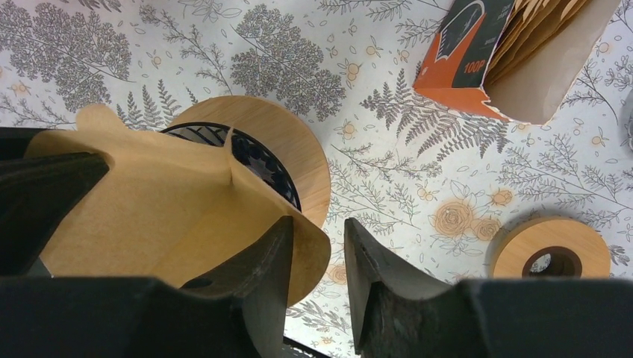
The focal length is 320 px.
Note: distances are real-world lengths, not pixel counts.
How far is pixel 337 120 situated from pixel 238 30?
0.13 metres

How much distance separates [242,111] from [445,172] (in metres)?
0.24

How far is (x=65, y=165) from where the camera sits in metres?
0.12

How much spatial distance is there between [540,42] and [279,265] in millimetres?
244

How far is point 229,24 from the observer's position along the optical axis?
319 mm

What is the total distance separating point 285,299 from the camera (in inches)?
4.75

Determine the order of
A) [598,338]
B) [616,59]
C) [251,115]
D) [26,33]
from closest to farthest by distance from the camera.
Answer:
[598,338] < [251,115] < [616,59] < [26,33]

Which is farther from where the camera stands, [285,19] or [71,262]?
[285,19]

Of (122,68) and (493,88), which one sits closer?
(493,88)

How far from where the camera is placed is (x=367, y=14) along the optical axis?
0.31 m

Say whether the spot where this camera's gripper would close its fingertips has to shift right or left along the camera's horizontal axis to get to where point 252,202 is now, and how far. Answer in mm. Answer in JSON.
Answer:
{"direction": "left", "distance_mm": 33}

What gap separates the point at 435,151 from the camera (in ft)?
1.12

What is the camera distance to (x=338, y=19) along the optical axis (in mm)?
313

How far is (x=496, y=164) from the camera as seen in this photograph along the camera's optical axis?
0.34 meters

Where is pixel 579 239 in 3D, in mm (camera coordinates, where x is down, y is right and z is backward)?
(58, 269, -330)

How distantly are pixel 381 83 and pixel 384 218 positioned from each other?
0.475 ft

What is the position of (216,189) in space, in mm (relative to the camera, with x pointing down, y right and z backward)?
(4, -54, -169)

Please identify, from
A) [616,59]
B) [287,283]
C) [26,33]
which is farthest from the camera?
[26,33]

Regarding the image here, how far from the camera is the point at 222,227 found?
0.552 feet

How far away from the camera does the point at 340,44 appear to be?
318 millimetres

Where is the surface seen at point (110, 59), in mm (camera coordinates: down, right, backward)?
(-129, -219, -334)

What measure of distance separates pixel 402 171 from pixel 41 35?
1.327ft

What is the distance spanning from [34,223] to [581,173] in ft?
1.45

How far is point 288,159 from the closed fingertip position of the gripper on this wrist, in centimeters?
6.5

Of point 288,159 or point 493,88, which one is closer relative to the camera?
point 288,159

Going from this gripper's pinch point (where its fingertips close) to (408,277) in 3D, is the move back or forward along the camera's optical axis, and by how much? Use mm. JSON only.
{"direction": "back", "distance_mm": 72}

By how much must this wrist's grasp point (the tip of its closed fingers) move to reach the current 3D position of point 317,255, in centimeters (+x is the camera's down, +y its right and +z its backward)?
(1.4, 0.0, 0.7)
